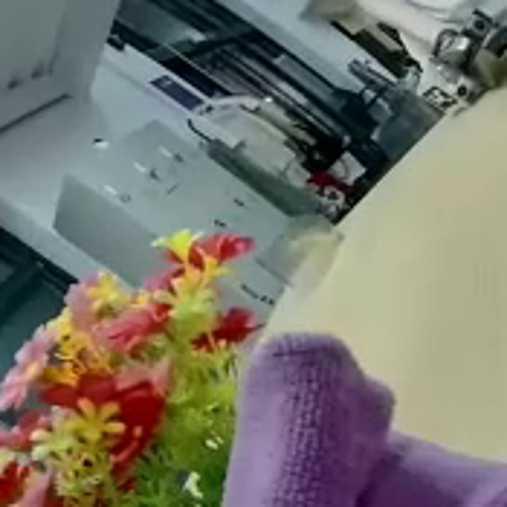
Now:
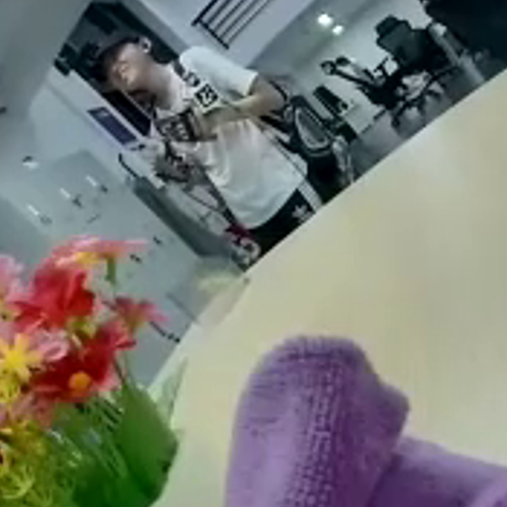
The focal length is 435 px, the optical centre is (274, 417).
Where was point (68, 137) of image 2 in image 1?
[134, 112]
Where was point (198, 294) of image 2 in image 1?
[289, 255]
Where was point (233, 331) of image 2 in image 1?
[331, 295]
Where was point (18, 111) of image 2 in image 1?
[81, 95]
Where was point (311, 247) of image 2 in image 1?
[407, 194]
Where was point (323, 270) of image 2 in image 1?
[426, 221]
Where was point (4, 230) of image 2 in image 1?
[86, 213]
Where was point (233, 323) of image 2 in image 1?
[330, 285]
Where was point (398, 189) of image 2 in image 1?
[500, 119]
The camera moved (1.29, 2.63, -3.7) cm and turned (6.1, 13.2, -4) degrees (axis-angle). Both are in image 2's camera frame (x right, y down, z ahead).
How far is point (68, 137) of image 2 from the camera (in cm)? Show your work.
In image 1: (134, 112)
Lens distortion: too large to triangulate
Estimated depth ≈ 305.8 cm
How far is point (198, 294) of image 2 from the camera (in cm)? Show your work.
In image 1: (289, 255)
Lens distortion: too large to triangulate
Estimated depth ≈ 84.9 cm
